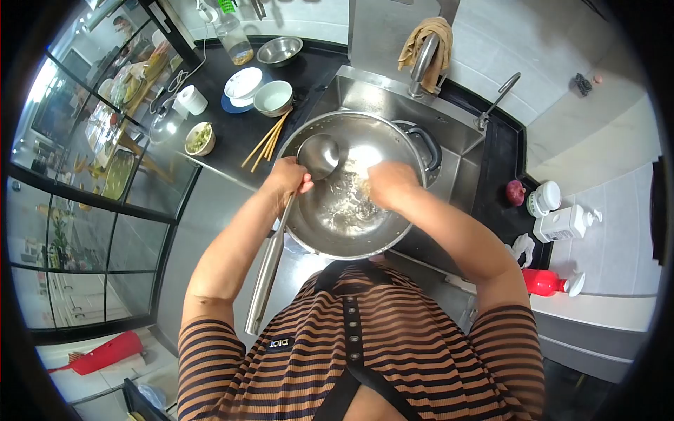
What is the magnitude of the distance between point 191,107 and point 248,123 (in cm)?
28.0

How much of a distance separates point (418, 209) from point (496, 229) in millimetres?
432

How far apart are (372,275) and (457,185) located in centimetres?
54.0

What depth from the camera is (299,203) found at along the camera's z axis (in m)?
0.472

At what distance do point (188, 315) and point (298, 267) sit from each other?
1.066 m

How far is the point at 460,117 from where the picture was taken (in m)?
0.568

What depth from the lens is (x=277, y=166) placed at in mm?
330

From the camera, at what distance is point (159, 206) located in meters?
1.347

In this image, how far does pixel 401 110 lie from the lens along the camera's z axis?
745 mm

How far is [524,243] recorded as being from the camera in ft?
1.560

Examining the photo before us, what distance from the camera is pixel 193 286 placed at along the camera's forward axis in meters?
0.232

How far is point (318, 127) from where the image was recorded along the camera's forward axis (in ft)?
1.343

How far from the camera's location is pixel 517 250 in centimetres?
47.2

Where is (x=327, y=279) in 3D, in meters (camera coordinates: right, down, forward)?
(-0.019, 0.120, 0.370)

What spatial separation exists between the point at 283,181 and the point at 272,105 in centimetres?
41.8

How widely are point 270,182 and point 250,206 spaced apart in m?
0.048

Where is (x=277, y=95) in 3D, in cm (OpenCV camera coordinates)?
(-18.0, -35.0, 57.0)

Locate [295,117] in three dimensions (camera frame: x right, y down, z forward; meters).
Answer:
(-0.127, -0.285, 0.603)
